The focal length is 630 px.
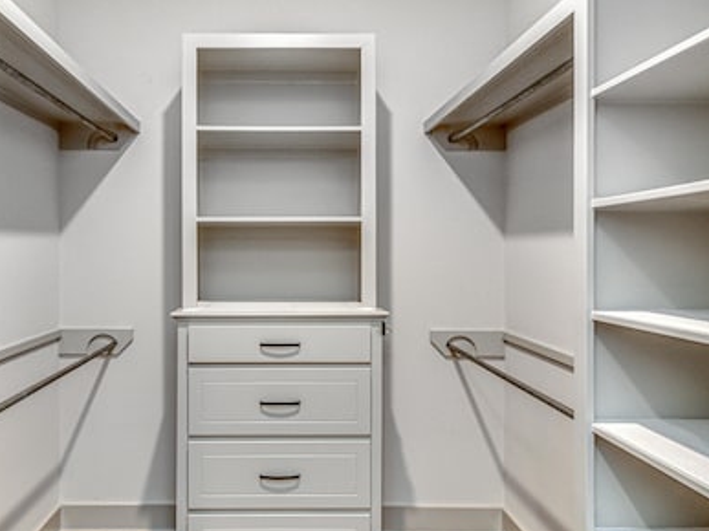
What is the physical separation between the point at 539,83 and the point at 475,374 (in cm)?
121

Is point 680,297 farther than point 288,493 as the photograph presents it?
No

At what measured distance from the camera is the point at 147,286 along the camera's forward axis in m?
2.42

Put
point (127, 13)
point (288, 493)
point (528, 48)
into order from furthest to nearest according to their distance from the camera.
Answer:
point (127, 13) > point (288, 493) > point (528, 48)

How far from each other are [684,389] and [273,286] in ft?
4.84

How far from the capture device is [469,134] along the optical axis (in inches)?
99.0

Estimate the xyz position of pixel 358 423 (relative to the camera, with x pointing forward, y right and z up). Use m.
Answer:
(2.03, 0.01, -0.51)

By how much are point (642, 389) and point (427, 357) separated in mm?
1237

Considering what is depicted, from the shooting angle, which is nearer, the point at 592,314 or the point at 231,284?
the point at 592,314

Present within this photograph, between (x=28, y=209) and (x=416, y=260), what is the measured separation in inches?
57.8

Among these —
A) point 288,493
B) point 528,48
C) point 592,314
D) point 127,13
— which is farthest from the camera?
point 127,13

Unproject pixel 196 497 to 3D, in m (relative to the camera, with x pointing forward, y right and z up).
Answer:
(1.96, -0.50, -0.74)

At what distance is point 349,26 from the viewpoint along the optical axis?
2.49 meters

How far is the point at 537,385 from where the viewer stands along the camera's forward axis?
7.43 ft

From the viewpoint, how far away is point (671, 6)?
51.7 inches

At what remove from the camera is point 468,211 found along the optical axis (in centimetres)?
256

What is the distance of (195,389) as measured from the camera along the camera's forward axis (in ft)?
6.44

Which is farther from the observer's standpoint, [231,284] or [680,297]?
[231,284]

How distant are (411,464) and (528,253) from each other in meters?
0.95

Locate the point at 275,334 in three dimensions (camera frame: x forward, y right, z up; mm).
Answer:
(1999, -257, -221)

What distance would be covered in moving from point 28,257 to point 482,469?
1908 mm

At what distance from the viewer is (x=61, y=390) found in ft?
7.77

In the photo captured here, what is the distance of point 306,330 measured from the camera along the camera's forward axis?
2.01 m
